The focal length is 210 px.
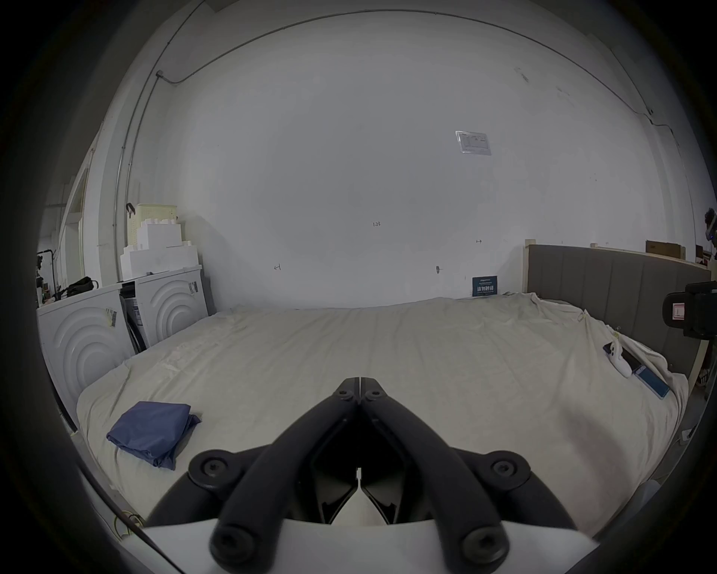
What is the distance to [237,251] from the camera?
1287 mm

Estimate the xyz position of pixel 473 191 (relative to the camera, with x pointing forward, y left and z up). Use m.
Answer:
(1.056, -0.678, 0.570)

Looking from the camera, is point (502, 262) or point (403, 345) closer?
point (403, 345)

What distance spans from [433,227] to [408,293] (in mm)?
412

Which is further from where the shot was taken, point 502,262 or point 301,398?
point 502,262

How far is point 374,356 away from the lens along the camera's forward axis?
0.61m

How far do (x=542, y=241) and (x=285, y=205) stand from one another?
1694 millimetres

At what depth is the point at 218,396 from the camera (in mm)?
419

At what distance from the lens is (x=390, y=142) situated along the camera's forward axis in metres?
1.05

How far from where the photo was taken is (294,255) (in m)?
1.25

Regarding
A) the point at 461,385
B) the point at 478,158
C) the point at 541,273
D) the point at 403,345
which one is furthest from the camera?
the point at 478,158

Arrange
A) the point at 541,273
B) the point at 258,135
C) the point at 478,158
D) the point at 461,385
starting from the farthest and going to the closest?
the point at 258,135 → the point at 478,158 → the point at 541,273 → the point at 461,385

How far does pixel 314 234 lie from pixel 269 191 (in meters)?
0.43

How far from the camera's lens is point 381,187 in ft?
3.66

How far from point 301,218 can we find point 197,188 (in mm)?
1002

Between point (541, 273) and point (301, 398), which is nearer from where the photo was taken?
point (301, 398)

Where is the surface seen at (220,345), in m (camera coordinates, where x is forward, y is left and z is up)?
(0.708, 0.553, -0.232)

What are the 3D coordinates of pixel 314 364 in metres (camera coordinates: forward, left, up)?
(0.583, 0.131, -0.224)

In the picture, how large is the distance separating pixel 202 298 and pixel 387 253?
1.28 m

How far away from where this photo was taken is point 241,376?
51.4cm

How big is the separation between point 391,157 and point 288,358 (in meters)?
1.15

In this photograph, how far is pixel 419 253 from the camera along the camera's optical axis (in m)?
1.16

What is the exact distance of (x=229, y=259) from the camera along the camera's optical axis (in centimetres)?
130.6
